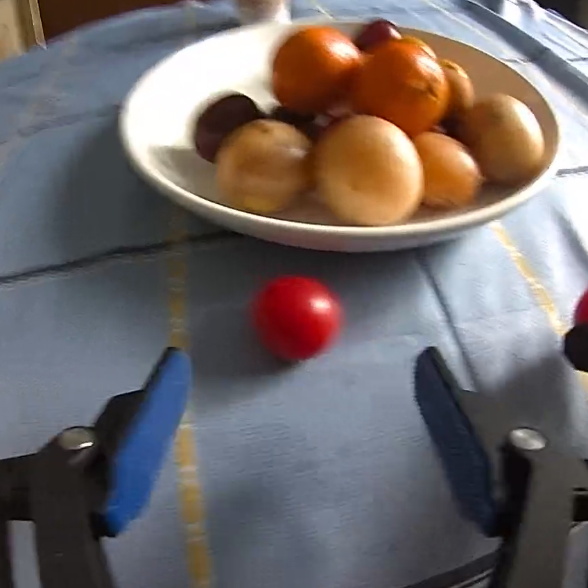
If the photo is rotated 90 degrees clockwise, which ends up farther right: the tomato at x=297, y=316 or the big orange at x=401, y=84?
The big orange
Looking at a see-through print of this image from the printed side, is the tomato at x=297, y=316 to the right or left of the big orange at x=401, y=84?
Left
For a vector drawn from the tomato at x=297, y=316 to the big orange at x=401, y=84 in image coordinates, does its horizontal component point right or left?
Right
